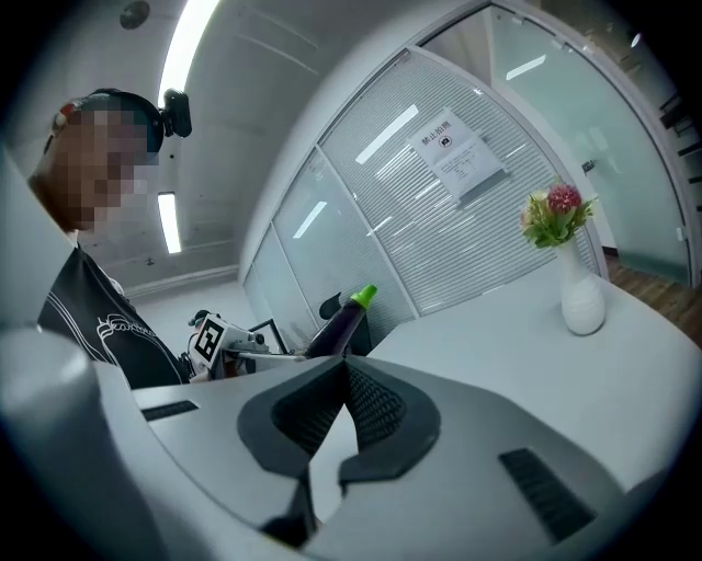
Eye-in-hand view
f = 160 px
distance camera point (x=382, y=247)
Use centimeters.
The depth is 111.6 centimeters.
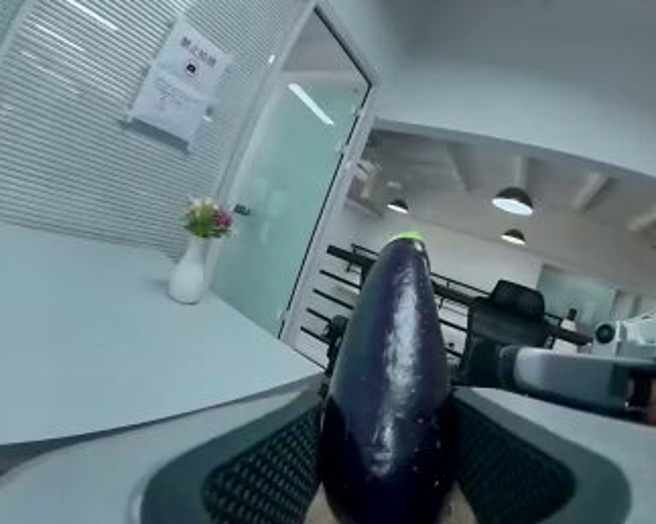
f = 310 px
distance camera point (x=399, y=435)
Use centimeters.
The depth is 9.6 centimeters.
